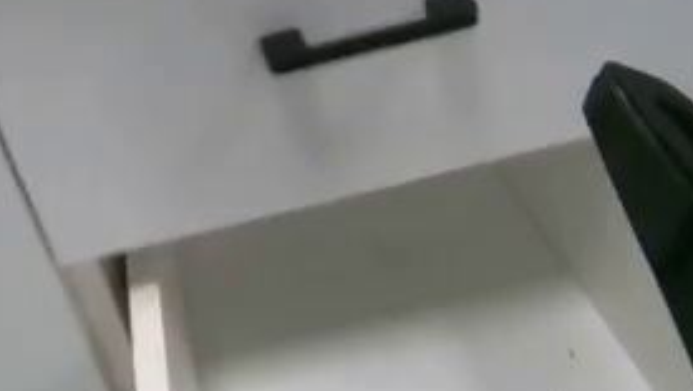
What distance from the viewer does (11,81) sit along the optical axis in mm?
391

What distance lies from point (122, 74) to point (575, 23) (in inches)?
9.49

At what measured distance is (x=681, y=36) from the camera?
483 millimetres

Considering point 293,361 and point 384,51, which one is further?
point 293,361

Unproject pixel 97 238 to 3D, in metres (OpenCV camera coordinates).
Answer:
(-0.142, 0.025, 0.458)

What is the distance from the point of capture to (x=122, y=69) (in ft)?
1.322

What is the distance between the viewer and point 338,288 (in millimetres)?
667

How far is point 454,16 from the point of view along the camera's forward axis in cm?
41.8

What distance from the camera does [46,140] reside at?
1.359ft

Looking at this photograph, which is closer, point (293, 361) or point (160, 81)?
point (160, 81)

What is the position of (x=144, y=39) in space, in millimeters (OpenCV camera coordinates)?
(-100, -77, 397)

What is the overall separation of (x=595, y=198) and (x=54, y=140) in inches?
14.37

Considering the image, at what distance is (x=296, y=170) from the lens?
0.467 meters

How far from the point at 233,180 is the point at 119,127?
7.2 cm

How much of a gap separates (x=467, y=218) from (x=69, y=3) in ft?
1.392

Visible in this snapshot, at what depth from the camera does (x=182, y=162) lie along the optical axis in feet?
1.458

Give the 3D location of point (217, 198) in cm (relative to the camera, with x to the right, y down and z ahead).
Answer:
(-7.3, 0.1, 46.4)

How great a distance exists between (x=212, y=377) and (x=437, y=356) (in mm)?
161

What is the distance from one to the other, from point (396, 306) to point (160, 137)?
0.921 feet

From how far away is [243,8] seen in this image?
403 millimetres
